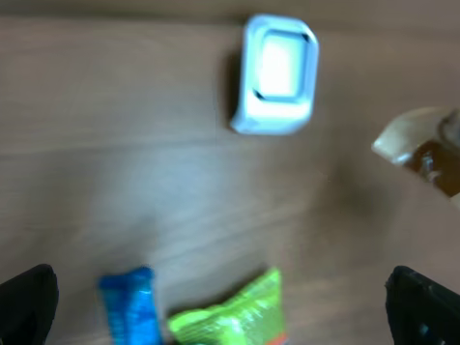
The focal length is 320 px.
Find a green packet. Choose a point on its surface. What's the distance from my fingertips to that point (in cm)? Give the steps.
Where the fingertips would meet: at (216, 282), depth ≈ 9.5 cm
Green packet: at (241, 322), depth ≈ 36.4 cm
Forward = object depth - fingertip depth = 36.4 - 9.5 = 26.9 cm
Right of the fingertips ≈ 2.6 cm
Down from the fingertips ≈ 14.2 cm
Straight-line distance = sqrt(forward^2 + right^2 + down^2) = sqrt(26.9^2 + 2.6^2 + 14.2^2) = 30.5 cm
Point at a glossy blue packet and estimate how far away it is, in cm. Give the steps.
Location: (125, 288)
Opposite edges: (107, 311), (153, 305)
Apparent size = sqrt((153 - 107)^2 + (311 - 305)^2) = 46 px
True size ≈ 4.9 cm
Distance = focal length * true size / apparent size = 320 * 4.9 / 46 = 34.1 cm
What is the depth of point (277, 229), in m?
0.429
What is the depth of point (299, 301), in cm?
42.4
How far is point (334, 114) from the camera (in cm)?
47.9
